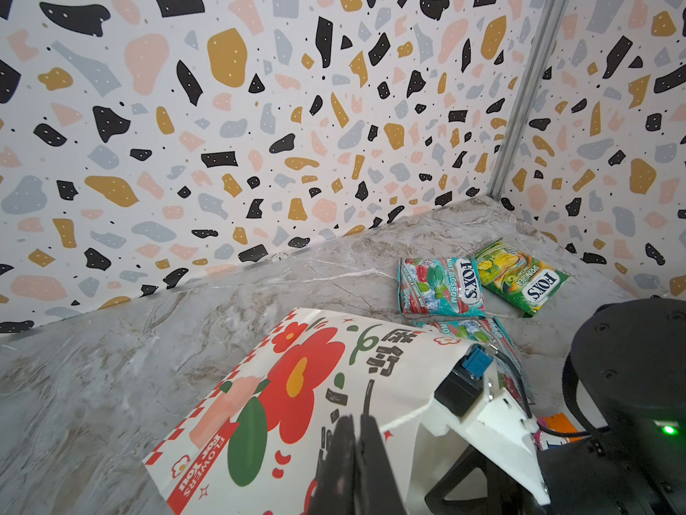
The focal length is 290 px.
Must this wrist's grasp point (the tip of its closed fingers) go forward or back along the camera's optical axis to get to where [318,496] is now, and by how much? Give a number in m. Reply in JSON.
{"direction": "back", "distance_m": 0.030}

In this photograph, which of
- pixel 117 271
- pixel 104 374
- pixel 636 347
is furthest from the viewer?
pixel 117 271

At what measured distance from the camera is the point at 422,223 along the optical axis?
0.693 meters

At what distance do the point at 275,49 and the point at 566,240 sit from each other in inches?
28.27

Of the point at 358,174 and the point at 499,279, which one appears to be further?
the point at 358,174

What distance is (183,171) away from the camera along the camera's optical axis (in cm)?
49.3

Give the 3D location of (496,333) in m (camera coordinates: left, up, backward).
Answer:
(-0.239, -0.111, -0.426)

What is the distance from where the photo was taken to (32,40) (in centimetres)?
36.1

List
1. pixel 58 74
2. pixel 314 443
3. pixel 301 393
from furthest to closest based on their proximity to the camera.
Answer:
pixel 58 74 → pixel 301 393 → pixel 314 443

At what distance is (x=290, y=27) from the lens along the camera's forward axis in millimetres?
445

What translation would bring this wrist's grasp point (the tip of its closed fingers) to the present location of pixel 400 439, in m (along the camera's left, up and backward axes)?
(-0.020, -0.019, -0.030)

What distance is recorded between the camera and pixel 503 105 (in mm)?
671

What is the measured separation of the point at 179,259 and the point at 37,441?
0.978 ft

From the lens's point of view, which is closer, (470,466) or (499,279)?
(470,466)

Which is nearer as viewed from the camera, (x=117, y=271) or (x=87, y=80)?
(x=87, y=80)

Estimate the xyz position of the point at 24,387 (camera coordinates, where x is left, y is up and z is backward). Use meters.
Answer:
(0.461, -0.176, -0.438)

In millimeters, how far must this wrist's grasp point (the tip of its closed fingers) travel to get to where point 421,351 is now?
80

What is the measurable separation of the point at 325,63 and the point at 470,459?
536 millimetres

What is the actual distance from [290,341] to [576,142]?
712 millimetres

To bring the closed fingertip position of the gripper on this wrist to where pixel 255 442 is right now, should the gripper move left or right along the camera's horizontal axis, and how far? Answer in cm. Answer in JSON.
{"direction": "left", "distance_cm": 6.4}

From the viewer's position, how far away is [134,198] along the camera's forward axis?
48.7cm

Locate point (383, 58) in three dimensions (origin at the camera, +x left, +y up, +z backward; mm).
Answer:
(-73, 324, -517)

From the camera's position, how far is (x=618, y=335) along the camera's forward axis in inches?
4.93

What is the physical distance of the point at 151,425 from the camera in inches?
15.24

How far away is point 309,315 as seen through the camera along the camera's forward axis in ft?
0.929

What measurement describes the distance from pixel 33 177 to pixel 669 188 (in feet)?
3.275

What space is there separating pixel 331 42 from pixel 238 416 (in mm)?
503
